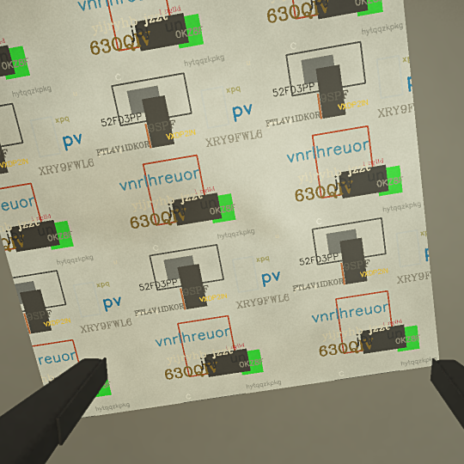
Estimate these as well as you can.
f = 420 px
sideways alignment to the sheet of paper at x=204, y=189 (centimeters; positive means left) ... 3.2
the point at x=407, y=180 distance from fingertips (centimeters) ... 12.3
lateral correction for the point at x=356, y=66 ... right
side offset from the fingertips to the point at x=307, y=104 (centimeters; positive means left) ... -1.8
